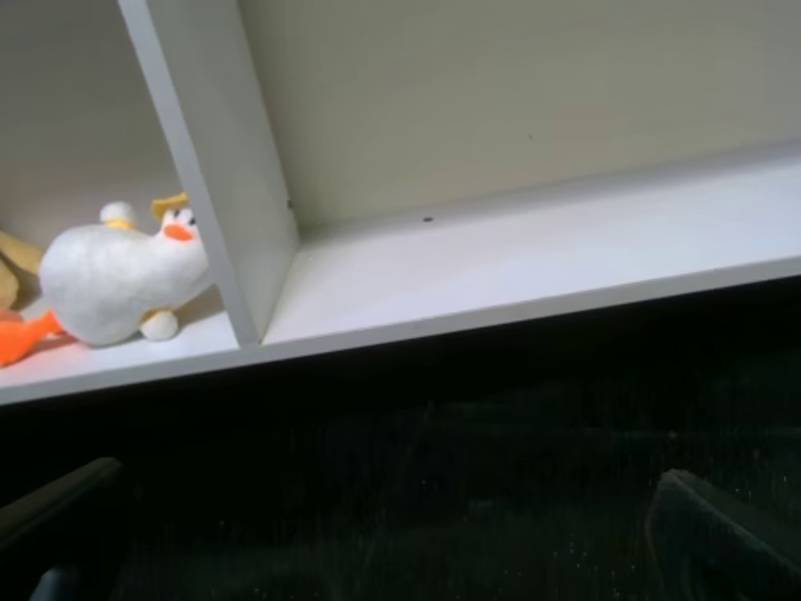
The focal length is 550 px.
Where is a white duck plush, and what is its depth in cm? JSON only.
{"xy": [120, 276], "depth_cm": 32.0}
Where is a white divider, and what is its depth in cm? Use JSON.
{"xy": [187, 34], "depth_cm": 28.2}
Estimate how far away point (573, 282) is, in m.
0.325
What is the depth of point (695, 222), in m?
0.367
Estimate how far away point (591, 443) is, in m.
0.319
